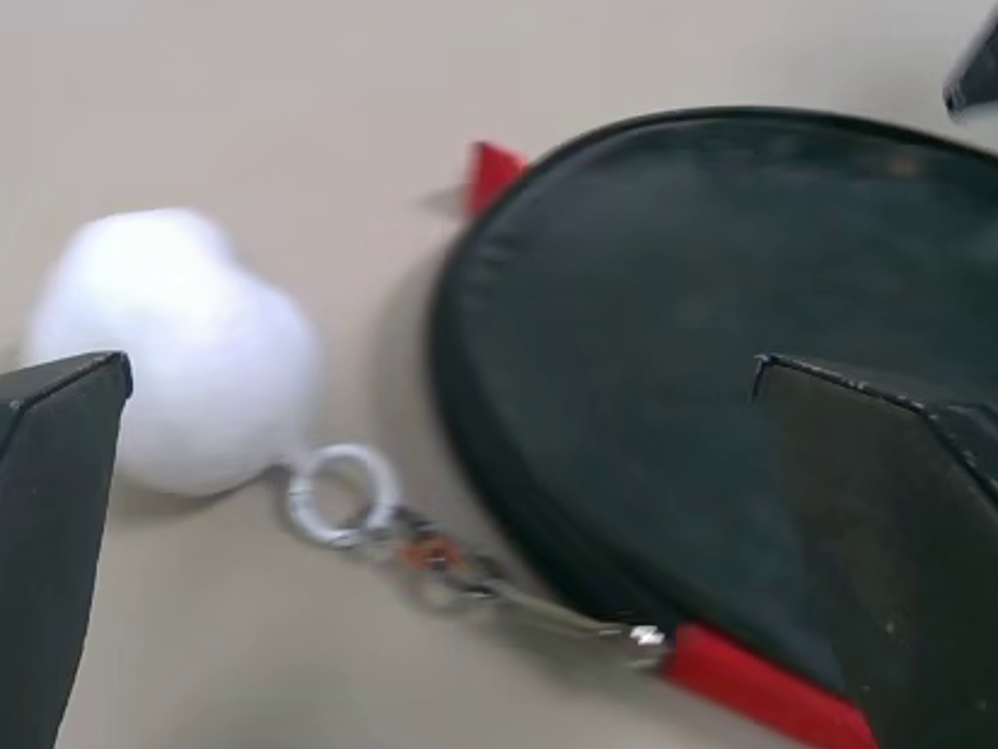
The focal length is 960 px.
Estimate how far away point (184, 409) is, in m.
0.173
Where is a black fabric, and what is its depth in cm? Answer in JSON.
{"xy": [687, 245], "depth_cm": 23.5}
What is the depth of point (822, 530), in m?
0.090
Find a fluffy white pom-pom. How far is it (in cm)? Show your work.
Pixel: (151, 286)
Edges: (78, 232), (270, 465)
Span in the image = sqrt((270 - 78)^2 + (465 - 232)^2) = 302 px
Physical span: about 6.1 cm
Distance from the camera = focal length * physical span / span in the image = 960 * 6.1 / 302 = 19.4 cm
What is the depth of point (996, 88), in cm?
18.4
